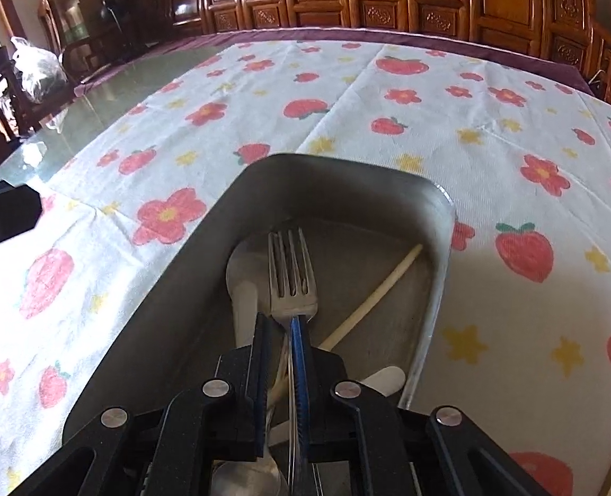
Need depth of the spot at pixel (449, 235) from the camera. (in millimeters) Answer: 143 millimeters
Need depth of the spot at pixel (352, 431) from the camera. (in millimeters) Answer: 70 millimeters
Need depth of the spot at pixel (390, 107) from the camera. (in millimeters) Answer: 327 millimeters
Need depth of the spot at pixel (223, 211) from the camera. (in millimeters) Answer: 178 millimeters
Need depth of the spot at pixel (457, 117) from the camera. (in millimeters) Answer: 307 millimeters
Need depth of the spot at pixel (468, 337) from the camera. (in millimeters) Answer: 162 millimeters
